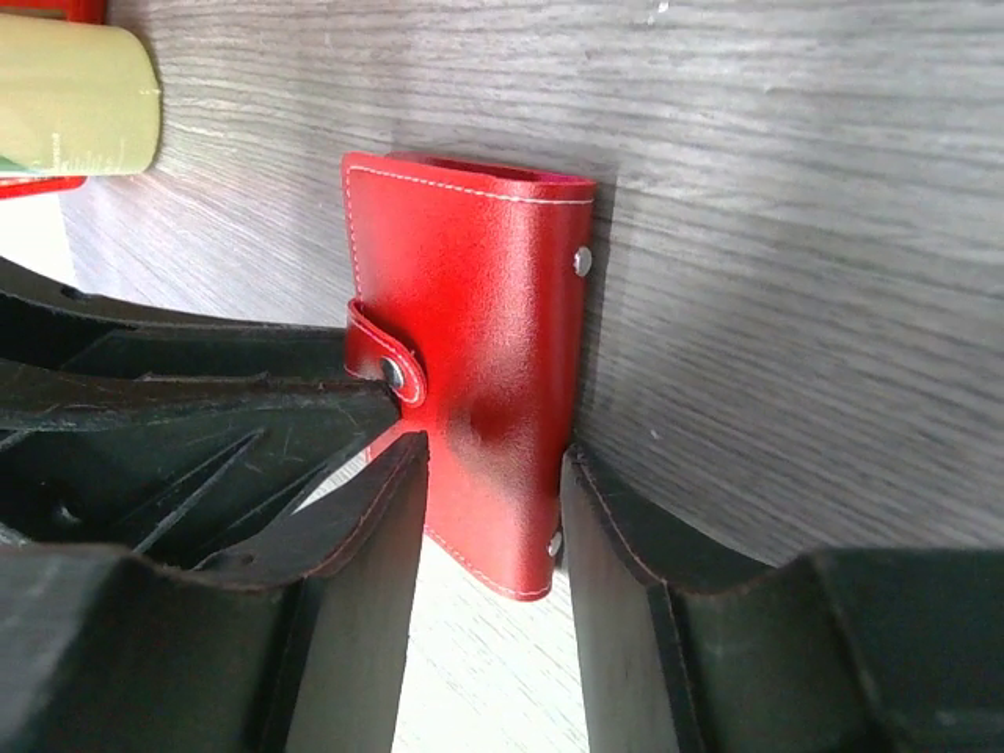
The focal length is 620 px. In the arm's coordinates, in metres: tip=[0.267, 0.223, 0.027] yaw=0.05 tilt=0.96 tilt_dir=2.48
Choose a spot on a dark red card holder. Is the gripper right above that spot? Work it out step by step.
Dark red card holder: pixel (465, 312)
Spot straight below the gripper: (492, 450)
Gap right in the image ≈ -0.004 m
Gap up in the image ≈ 0.034 m
Image right, in the arm's axes = (cos(yaw), sin(yaw)) = (cos(0.05), sin(0.05)) = (0.999, 0.050)
Image up, in the arm's axes = (-sin(yaw), cos(yaw)) = (-0.050, 0.999)
Move = gap right × image right + gap up × image up = -0.004 × (0.999, 0.050) + 0.034 × (-0.050, 0.999) = (-0.006, 0.034) m
Target = tip + move = (0.267, 0.223) + (-0.006, 0.034) = (0.261, 0.257) m
Distance to move = √((-0.006)² + 0.034²) = 0.035 m
Lined up (within 0.02 m)? 0.035 ≥ 0.02, so no
